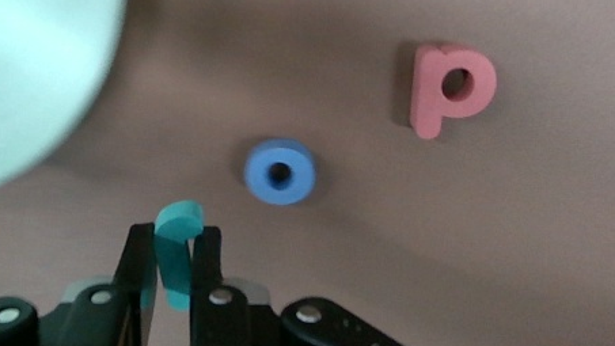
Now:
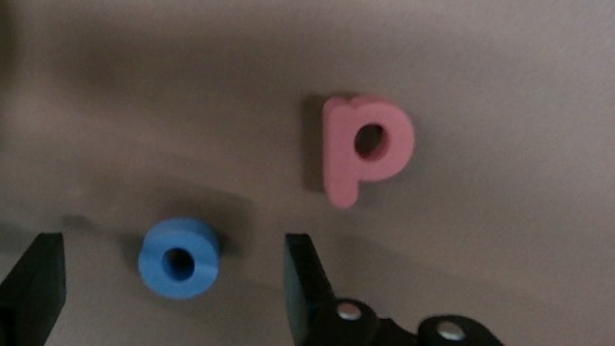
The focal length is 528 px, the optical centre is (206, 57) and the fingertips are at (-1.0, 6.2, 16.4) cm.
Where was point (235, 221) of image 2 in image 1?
[331, 145]
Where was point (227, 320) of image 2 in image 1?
[316, 228]
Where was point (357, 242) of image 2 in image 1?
[436, 170]
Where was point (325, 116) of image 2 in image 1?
[417, 59]
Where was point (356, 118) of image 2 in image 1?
[445, 63]
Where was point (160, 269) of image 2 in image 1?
[263, 178]
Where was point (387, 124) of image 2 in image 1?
[473, 69]
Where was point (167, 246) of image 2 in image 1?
[271, 160]
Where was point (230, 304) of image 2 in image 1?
[320, 215]
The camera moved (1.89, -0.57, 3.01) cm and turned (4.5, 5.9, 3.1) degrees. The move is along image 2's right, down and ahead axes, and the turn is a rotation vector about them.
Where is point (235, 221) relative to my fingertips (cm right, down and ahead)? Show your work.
In image 1: (331, 145)
Lens distortion: small
Corrected for the turn = (331, 145) rotated by (-4.5, -5.9, -3.1) degrees = (282, 181)
Shift in x = 282 - 235 = 47 px
Pixels from centre = 282 - 206 = 76 px
Depth = (focal length * move right - pixels from centre * move ahead) / shift = (528 * 1.89 - 76 * 3.01) / 47 = (997.92 - 228.76) / 47 = 769.16 / 47 = 16.4 cm
Right of the camera = (x - centre x) * depth / focal length = (235 - 206) * 16.4 / 528 = 0.9 cm
Down from the camera = (y - centre y) * depth / focal length = (221 - 57) * 16.4 / 528 = 5.1 cm
From the fingertips = (right, down, depth) - fingertips = (0.9, 5.1, 16.4) - (-1.0, 6.2, 16.4) = (1.9, -1.1, 0.0) cm
If I closed now, would that point be between the fingertips? maybe
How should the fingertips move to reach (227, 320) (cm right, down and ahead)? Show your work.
In image 1: (316, 228)
Lens distortion: small
Corrected for the turn = (316, 228) rotated by (-4.5, -5.9, -3.1) degrees = (273, 267)
Shift in y = 267 - 320 = -53 px
Pixels from centre = 267 - 57 = 210 px
Depth = (focal length * move down - pixels from centre * move ahead) / shift = (528 * (-0.57) - 210 * 3.01) / (-53) = (-300.96 - 632.1) / (-53) = -933.06 / (-53) = 17.6 cm
Right of the camera = (x - centre x) * depth / focal length = (227 - 206) * 17.6 / 528 = 0.7 cm
Down from the camera = (y - centre y) * depth / focal length = (320 - 57) * 17.6 / 528 = 8.8 cm
From the fingertips = (right, down, depth) - fingertips = (0.7, 8.8, 17.6) - (-1.0, 6.2, 16.4) = (1.7, 2.6, 1.2) cm
If I closed now, would that point be between the fingertips? no
